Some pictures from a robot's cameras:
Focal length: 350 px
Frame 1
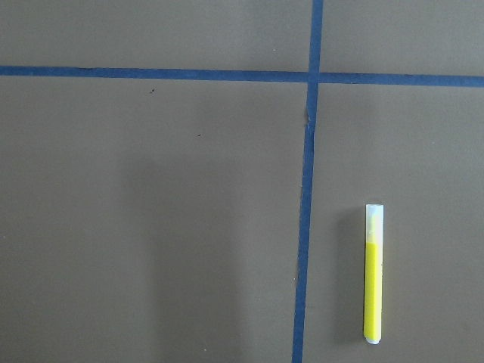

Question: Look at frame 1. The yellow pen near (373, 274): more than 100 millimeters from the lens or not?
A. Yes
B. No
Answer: A

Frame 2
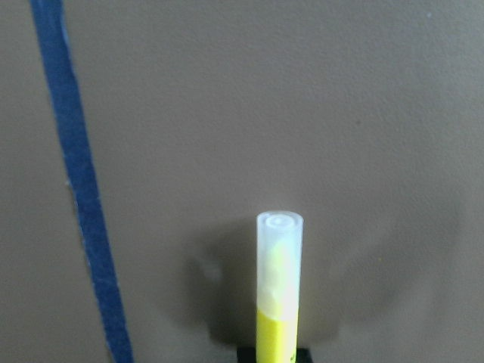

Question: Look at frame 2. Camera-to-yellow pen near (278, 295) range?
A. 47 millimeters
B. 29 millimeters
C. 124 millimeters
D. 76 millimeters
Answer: C

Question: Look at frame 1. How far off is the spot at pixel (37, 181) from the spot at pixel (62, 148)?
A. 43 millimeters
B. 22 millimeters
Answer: A

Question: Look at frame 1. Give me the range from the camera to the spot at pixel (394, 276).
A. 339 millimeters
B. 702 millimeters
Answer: A

